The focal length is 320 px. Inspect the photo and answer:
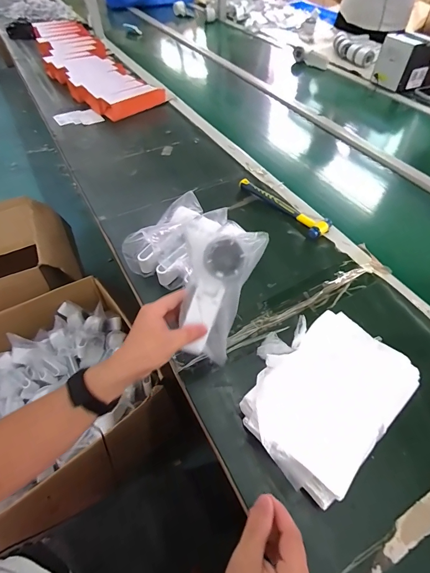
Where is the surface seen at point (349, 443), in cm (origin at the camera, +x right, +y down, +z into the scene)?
(16.8, 19.5, 40.4)

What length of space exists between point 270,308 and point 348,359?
161 millimetres

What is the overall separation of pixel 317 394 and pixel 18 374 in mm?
818

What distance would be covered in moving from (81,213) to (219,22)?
4.319ft

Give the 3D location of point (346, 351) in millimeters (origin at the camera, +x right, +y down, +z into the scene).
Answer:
(187, 93, 461)

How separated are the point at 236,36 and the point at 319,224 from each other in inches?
71.51

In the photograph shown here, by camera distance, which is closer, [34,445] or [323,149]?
[34,445]

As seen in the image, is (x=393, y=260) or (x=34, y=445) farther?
(x=393, y=260)

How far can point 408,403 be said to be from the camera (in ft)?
1.48

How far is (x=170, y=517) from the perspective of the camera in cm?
61.8

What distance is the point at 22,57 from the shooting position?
4.767ft

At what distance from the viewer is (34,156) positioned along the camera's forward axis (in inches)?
89.06

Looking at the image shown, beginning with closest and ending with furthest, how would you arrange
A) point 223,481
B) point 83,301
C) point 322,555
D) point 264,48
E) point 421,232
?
point 322,555 < point 223,481 < point 83,301 < point 421,232 < point 264,48

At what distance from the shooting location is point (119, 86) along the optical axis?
1.06 metres

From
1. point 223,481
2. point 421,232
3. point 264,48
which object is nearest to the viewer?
point 223,481

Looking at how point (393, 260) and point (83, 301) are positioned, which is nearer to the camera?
point (83, 301)

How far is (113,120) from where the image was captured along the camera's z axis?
3.427 ft

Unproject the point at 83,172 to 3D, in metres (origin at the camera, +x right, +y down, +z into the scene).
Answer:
(-0.339, -0.296, 0.838)

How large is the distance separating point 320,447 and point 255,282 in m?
0.30

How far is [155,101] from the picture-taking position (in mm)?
1077

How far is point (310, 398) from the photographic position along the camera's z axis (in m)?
0.44

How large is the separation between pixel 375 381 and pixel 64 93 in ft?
4.42

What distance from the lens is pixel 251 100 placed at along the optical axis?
170.5 centimetres
